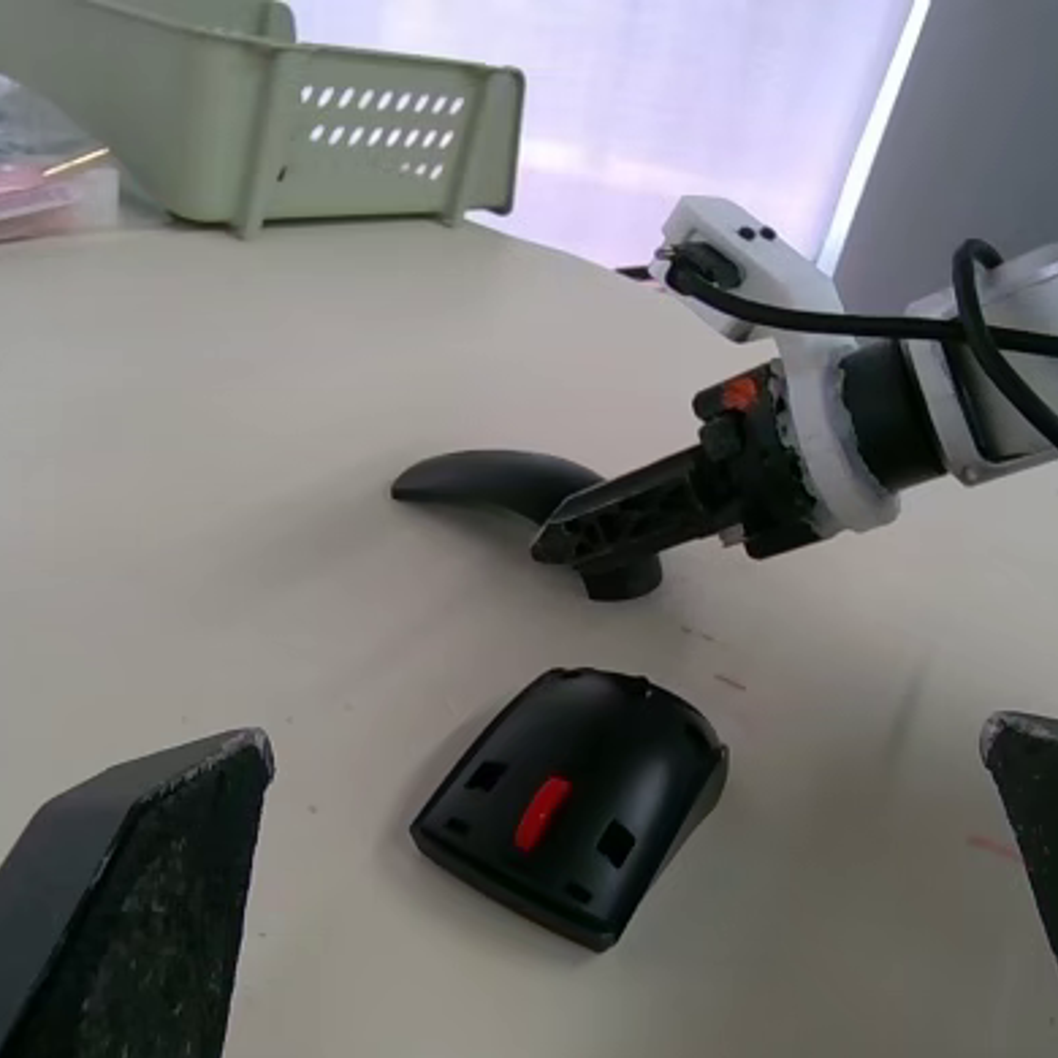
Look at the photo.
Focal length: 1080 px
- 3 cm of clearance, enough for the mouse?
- No.
